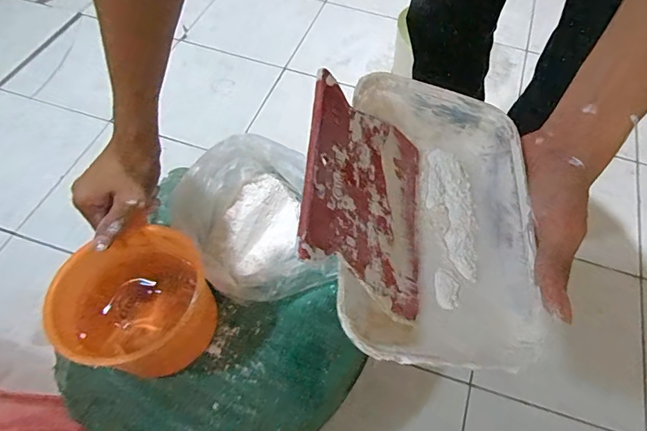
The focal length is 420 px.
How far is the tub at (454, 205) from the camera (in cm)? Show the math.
Edges: (441, 88), (441, 366)
Actual size: about 16.7 cm
Apparent size = 366 - 88 = 278 px
Distance from the camera = focal length * actual size / apparent size = 420 * 16.7 / 278 = 25.2 cm
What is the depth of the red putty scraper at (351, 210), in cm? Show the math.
Edges: (322, 68), (413, 319)
Actual size: about 14.7 cm
Apparent size = sqrt((413 - 322)^2 + (319 - 68)^2) = 267 px
Distance from the camera = focal length * actual size / apparent size = 420 * 14.7 / 267 = 23.1 cm
